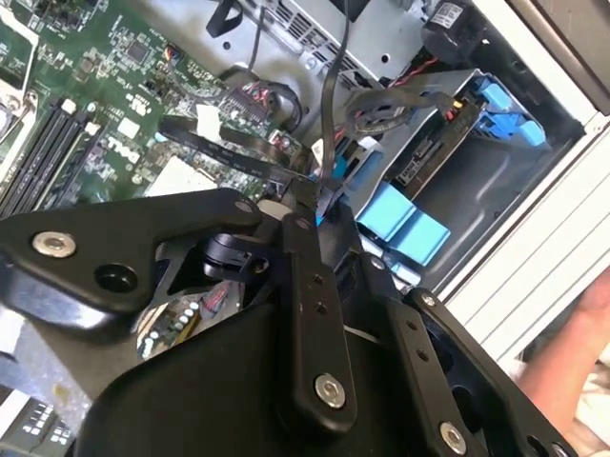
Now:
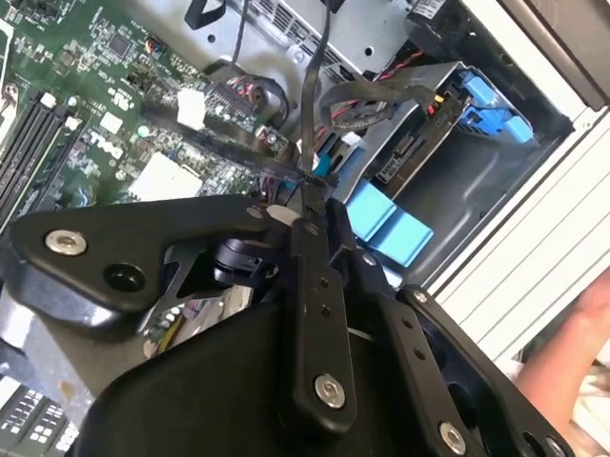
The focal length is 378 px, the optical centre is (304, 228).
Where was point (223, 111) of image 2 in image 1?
[238, 116]
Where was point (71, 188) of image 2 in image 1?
[87, 191]
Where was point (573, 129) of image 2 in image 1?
[584, 133]
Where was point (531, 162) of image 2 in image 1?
[543, 164]
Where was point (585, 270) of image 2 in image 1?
[586, 269]
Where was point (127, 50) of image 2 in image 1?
[145, 57]
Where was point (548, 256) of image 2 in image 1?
[550, 256]
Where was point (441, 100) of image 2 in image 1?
[460, 106]
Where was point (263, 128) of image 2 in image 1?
[277, 132]
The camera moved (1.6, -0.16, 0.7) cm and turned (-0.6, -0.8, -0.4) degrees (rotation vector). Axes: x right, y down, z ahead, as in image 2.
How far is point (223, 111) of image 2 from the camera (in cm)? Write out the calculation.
In image 1: (238, 116)
Lens distortion: small
With the camera's turn undone = (238, 116) rotated by (0.6, 0.8, 0.4) degrees = (244, 112)
Parallax in x = 244 − 223 = 21 px
Pixels from centre = 244 − 304 = -60 px
Depth = (focal length × move right − pixels from centre × move ahead) / parallax = (378 × 1.6 − (-60) × 0.7) / 21 = (604.8 − (-42)) / 21 = 646.8 / 21 = 30.8 cm
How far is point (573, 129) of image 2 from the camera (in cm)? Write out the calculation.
In image 1: (584, 133)
Lens distortion: small
With the camera's turn undone = (584, 133) rotated by (0.6, 0.8, 0.4) degrees = (594, 130)
Parallax in x = 594 − 573 = 21 px
Pixels from centre = 594 − 304 = 290 px
Depth = (focal length × move right − pixels from centre × move ahead) / parallax = (378 × 1.6 − 290 × 0.7) / 21 = (604.8 − 203) / 21 = 401.8 / 21 = 19.1 cm
